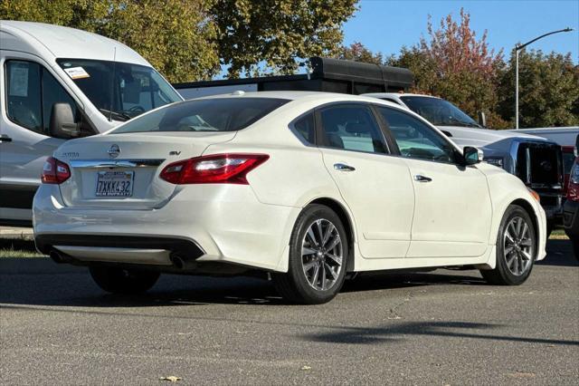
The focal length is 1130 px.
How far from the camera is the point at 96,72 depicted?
13.1 meters

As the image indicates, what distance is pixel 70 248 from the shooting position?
8.14 m

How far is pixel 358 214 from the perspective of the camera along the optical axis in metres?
8.69

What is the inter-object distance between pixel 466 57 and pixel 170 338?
61.1m

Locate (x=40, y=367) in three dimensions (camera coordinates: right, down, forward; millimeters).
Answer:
(-1305, 912, 5918)

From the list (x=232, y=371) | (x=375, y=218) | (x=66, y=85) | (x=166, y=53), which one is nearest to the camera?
(x=232, y=371)

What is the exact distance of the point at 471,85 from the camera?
54469mm

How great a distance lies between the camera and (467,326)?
297 inches

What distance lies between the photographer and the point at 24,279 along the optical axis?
10391 millimetres

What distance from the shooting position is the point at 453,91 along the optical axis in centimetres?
5325

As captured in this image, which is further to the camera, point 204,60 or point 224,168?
point 204,60

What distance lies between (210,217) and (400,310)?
1692 millimetres

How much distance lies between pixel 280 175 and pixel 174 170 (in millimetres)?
782

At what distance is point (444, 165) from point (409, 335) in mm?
2926

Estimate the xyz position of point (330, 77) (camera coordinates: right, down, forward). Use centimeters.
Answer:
(69, -194, 1902)

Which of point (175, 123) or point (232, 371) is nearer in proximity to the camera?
point (232, 371)

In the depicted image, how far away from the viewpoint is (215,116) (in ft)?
28.1

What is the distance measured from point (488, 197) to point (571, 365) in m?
3.92

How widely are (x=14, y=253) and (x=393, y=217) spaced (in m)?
5.21

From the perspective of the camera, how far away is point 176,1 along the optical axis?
35.1 metres

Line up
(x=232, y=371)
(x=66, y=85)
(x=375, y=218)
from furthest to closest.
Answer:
(x=66, y=85)
(x=375, y=218)
(x=232, y=371)

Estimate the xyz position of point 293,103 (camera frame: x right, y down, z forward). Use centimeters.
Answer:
(3, -69, 873)

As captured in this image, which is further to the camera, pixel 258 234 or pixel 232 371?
pixel 258 234
